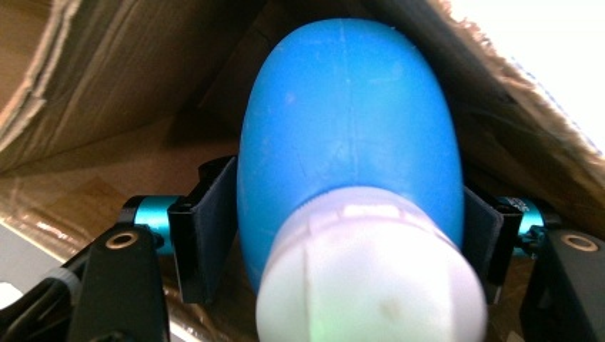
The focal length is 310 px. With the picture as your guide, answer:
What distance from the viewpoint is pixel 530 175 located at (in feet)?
0.265

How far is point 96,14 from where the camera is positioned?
65mm

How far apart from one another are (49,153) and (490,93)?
11.6 centimetres

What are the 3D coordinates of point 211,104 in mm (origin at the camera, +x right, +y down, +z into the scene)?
(-65, -48, 222)

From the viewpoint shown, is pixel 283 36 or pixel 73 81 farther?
pixel 283 36

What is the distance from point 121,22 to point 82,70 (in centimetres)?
1.5

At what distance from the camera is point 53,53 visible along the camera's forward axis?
0.061 meters

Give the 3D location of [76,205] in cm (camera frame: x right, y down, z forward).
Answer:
(-6.2, 0.9, 8.4)

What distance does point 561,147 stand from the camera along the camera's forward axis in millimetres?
66

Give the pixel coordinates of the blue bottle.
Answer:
(350, 136)

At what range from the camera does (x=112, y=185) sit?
99 millimetres

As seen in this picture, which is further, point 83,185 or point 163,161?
point 163,161

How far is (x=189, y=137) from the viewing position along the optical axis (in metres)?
0.168

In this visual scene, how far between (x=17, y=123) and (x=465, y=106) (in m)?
0.103

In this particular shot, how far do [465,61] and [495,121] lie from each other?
24mm

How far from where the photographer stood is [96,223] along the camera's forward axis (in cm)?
8.2

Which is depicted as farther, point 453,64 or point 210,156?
point 210,156

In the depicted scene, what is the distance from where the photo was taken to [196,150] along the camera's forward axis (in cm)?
16.1
